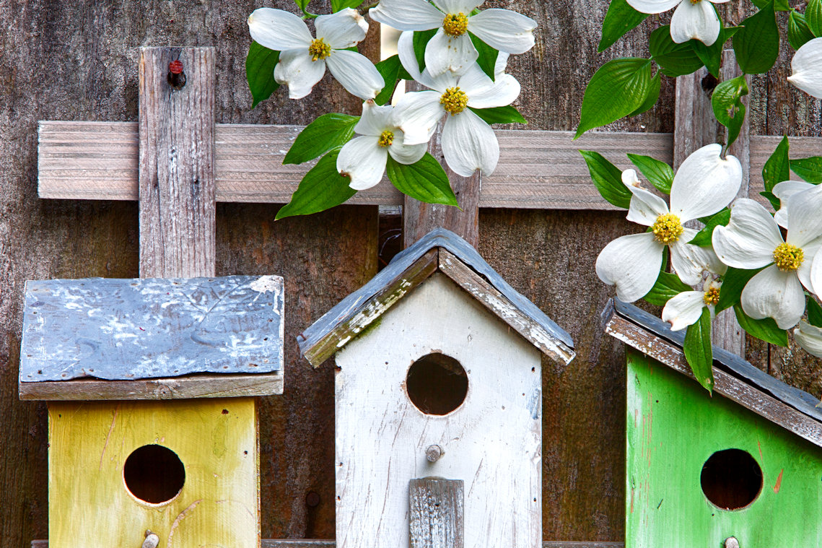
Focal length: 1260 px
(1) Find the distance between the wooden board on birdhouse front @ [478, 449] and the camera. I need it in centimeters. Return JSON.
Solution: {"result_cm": 69.3}
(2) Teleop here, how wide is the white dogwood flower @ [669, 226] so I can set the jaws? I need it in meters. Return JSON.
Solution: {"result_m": 0.094}
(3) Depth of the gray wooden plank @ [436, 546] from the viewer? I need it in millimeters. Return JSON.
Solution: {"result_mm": 691}
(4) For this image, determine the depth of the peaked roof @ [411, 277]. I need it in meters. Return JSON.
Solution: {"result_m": 0.680}
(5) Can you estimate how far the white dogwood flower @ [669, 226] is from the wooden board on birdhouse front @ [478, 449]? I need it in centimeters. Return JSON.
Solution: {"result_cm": 16.0}
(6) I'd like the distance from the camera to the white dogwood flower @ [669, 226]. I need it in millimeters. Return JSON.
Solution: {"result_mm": 665}
